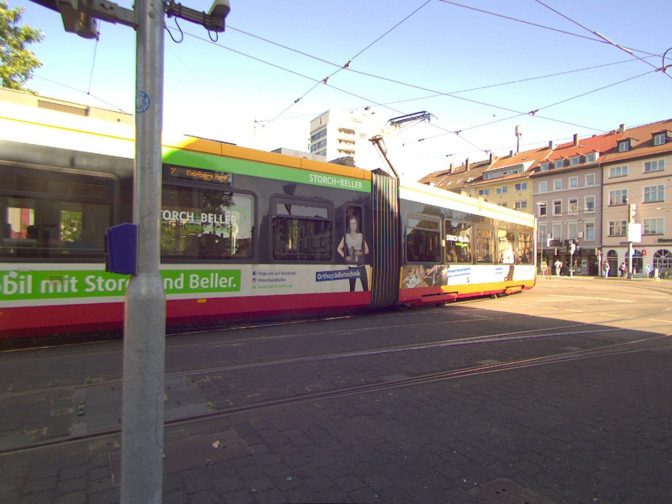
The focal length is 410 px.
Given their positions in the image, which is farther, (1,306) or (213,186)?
(213,186)

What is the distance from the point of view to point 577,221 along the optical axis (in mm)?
58285

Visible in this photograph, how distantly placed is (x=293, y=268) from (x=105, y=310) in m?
3.31

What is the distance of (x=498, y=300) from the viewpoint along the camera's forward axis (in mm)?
13249

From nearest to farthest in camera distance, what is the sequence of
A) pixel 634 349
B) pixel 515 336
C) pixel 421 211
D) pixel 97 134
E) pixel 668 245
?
pixel 97 134 → pixel 634 349 → pixel 515 336 → pixel 421 211 → pixel 668 245

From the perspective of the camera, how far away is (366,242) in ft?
30.4

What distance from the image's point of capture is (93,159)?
6.02m

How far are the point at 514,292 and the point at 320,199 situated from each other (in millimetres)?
11091

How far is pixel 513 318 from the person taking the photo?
948 cm

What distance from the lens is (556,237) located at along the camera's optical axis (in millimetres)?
60251

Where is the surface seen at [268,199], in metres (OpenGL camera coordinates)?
(-1.29, 0.96, -7.82)

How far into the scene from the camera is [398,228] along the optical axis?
1015 cm

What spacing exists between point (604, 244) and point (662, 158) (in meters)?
11.6

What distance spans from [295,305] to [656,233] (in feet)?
189

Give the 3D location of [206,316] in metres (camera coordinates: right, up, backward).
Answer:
(-2.23, -1.06, -7.08)

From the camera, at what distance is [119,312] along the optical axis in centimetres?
613

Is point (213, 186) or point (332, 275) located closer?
point (213, 186)

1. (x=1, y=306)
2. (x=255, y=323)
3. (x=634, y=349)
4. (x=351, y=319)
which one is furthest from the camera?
(x=351, y=319)

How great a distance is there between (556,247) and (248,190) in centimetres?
6156

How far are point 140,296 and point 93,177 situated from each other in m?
1.80

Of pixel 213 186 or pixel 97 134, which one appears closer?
pixel 97 134

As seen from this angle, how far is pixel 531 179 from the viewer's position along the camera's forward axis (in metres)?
64.1

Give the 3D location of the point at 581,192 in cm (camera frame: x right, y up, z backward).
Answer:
(3381, 791, -5789)
